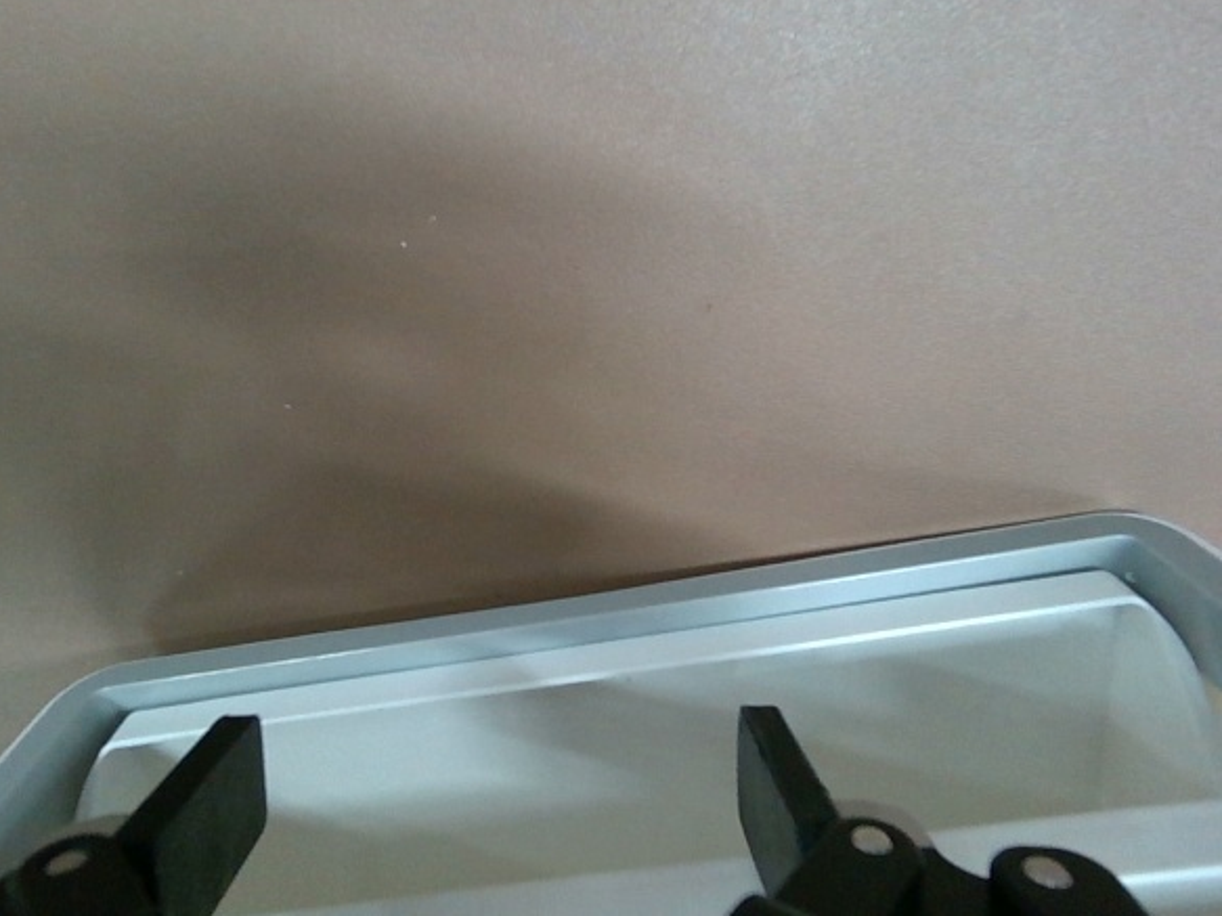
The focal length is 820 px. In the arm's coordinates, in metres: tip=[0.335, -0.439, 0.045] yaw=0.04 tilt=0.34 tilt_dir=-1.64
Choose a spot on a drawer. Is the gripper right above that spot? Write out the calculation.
Drawer: pixel (594, 634)
Going straight down, the gripper lands at: (520, 617)
Gap right in the image ≈ 0.018 m
Gap up in the image ≈ -0.003 m
Image right, in the arm's axes = (cos(yaw), sin(yaw)) = (cos(0.04), sin(0.04)) = (0.999, 0.040)
Image up, in the arm's axes = (-sin(yaw), cos(yaw)) = (-0.040, 0.999)
Move = gap right * image right + gap up * image up = 0.018 * (0.999, 0.040) + (-0.003) * (-0.040, 0.999) = (0.018, -0.002) m
Target = tip + move = (0.335, -0.439) + (0.018, -0.002) = (0.353, -0.441) m
Distance to move = sqrt(0.018^2 + (-0.002)^2) = 0.018 m
Lined up (within 0.02 m)? 0.018 < 0.02, so yes
